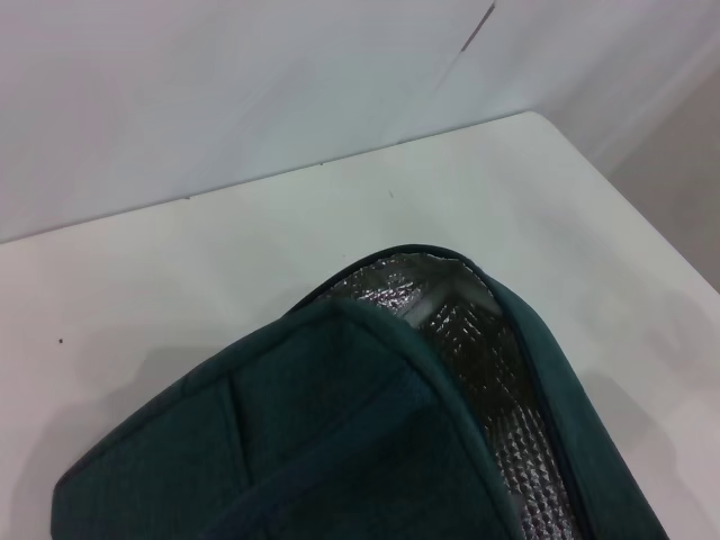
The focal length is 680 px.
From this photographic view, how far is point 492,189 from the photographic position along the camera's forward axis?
0.673 metres

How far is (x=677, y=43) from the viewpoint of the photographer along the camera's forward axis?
1008 millimetres

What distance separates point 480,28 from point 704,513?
16.37 inches

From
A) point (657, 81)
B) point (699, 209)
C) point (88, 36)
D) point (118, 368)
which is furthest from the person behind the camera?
point (699, 209)

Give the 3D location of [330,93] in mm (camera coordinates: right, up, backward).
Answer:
(-16, 124, -476)

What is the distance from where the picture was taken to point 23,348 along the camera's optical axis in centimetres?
35.5

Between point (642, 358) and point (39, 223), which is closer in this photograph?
point (39, 223)

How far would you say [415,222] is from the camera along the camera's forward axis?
581mm

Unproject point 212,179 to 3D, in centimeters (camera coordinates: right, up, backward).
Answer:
(-9.7, 6.4, -47.1)

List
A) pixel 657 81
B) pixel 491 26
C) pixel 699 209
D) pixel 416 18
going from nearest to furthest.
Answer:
1. pixel 416 18
2. pixel 491 26
3. pixel 657 81
4. pixel 699 209

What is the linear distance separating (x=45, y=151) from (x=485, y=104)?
0.472 m

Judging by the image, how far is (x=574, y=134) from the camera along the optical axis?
1.084 m

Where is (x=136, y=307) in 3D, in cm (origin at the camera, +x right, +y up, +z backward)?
(-12.6, -2.0, -40.1)

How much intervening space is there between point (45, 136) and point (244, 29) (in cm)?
11.4

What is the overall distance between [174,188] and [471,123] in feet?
1.241

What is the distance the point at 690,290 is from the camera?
740mm

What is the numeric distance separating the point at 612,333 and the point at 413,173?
0.230 m

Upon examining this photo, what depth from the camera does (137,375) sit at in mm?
376

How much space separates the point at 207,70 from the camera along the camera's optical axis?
37.0 centimetres

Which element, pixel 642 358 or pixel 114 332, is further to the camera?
pixel 642 358

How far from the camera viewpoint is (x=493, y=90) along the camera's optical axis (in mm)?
679

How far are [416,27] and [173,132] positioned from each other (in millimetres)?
189
